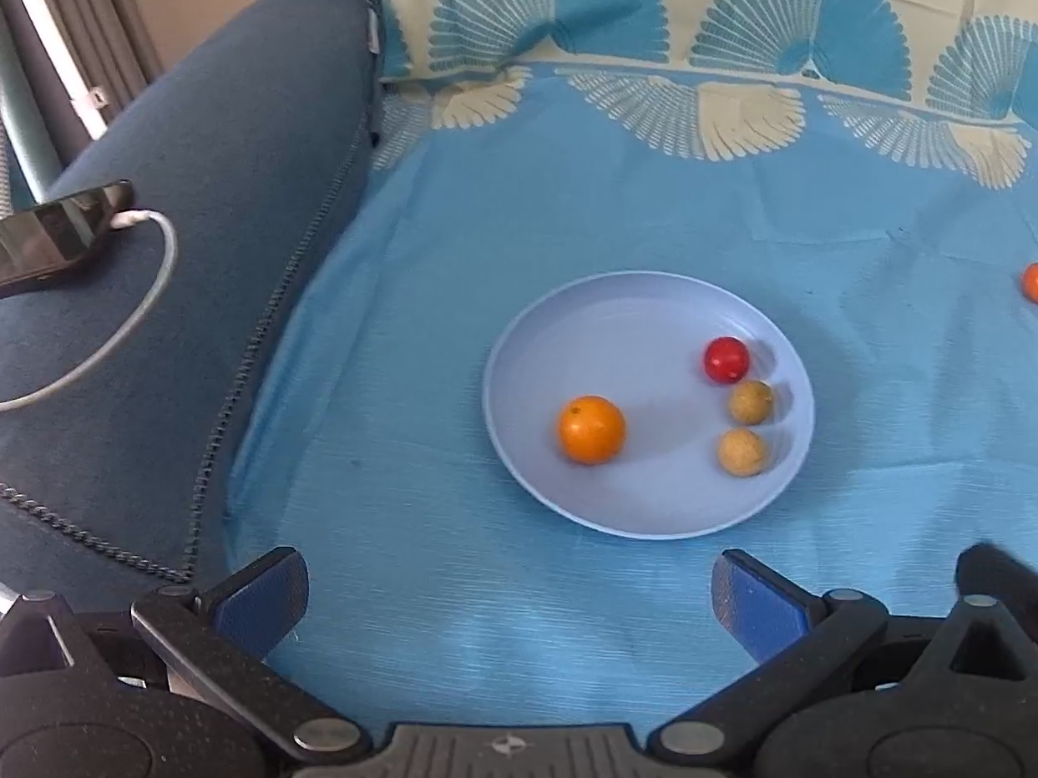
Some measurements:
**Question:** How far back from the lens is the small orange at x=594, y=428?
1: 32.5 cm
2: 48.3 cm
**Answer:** 1

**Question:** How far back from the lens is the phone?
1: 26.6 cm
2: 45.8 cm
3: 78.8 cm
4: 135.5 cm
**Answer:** 1

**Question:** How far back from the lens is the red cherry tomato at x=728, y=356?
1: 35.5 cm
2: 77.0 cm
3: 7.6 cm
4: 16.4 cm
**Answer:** 1

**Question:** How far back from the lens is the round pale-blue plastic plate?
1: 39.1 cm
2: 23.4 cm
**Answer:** 1

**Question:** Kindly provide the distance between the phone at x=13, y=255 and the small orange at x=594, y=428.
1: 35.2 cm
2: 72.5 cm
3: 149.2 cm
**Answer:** 1

